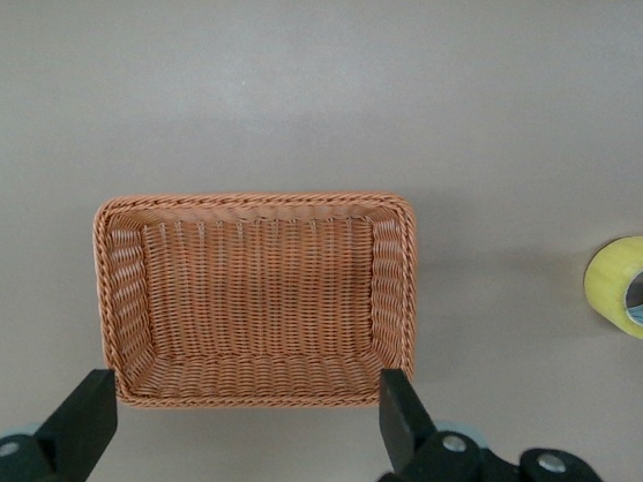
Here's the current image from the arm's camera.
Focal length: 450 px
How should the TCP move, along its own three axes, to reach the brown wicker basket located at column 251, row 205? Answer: 0.7 inches to the left, 1.6 inches up, 12.2 inches forward
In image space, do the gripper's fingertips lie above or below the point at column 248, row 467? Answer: Above
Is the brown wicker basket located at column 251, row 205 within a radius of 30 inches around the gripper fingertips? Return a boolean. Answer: True
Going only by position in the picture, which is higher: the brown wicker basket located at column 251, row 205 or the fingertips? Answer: The brown wicker basket located at column 251, row 205
